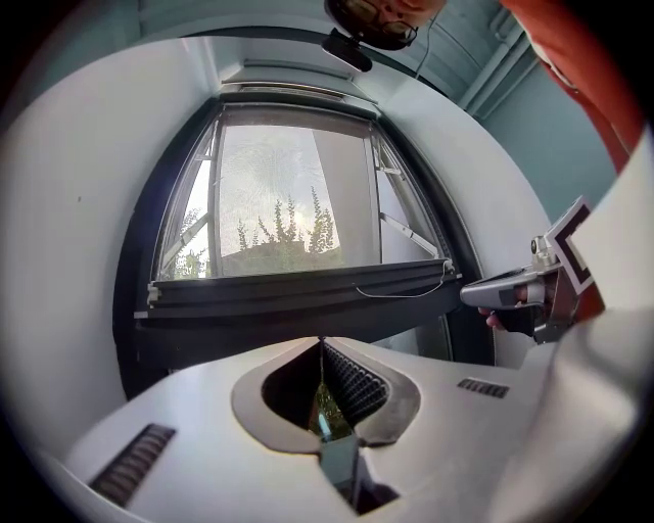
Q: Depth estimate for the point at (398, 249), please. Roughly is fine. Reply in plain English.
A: In this image, the depth of the point at (398, 249) is roughly 60 centimetres.
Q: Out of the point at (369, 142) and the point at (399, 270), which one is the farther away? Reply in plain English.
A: Depth comparison of the point at (369, 142) and the point at (399, 270): the farther is the point at (369, 142).
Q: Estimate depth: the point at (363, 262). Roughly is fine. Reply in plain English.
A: The depth at the point at (363, 262) is 69 centimetres.
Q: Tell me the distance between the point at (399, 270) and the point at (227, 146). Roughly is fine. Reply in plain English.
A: The distance of the point at (399, 270) from the point at (227, 146) is about 74 centimetres.
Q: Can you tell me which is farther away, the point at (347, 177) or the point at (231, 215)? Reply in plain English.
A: Comparing the point at (347, 177) with the point at (231, 215), the object at greater depth is the point at (347, 177).
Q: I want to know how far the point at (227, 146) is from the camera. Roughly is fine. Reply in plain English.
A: The distance from the camera to the point at (227, 146) is 47 centimetres.
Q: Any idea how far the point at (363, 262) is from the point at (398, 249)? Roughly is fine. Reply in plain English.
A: From the point at (363, 262) to the point at (398, 249) it is 16 centimetres.
